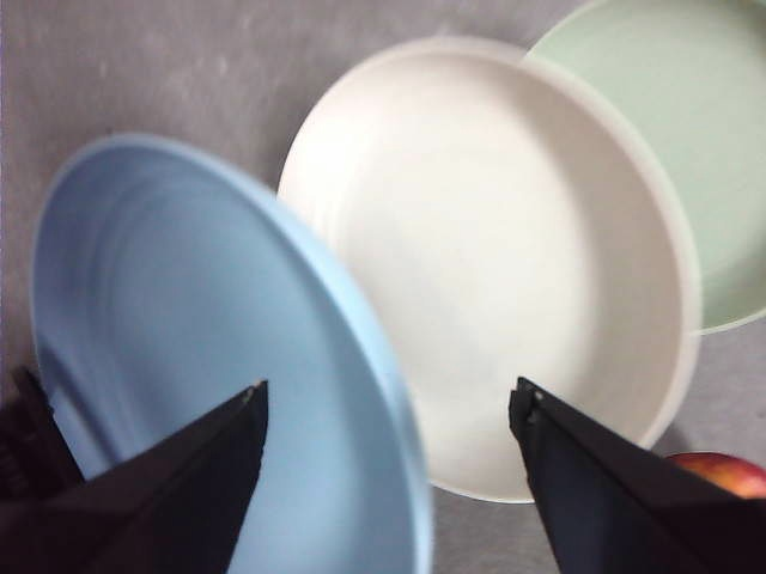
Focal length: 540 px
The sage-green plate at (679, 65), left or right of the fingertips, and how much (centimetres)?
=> It's 16.5 centimetres right.
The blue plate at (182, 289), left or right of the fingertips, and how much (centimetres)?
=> It's 8.1 centimetres left.
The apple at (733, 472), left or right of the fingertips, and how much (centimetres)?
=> It's 18.1 centimetres right.
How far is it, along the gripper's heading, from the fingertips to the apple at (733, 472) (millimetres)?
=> The apple at (733, 472) is 122 millimetres ahead.
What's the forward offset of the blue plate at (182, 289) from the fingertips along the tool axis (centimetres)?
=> Close to 8.2 centimetres.
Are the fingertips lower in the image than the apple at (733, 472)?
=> No.
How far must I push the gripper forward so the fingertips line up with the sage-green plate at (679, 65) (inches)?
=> 8.8 inches in the pointing direction.
